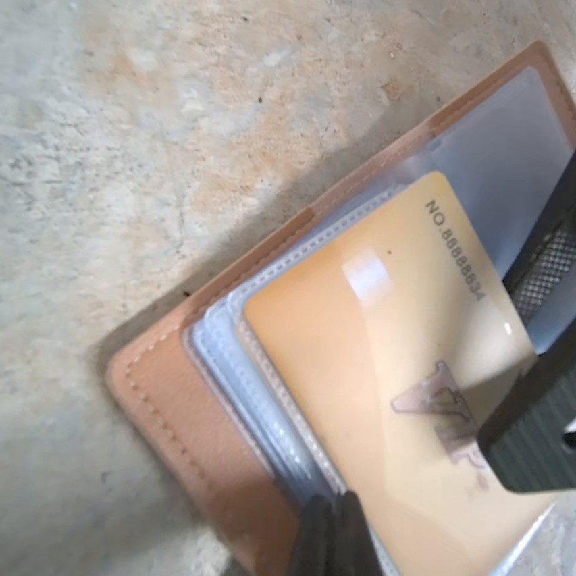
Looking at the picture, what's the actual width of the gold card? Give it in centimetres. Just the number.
5.4
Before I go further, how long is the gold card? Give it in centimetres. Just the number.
8.3
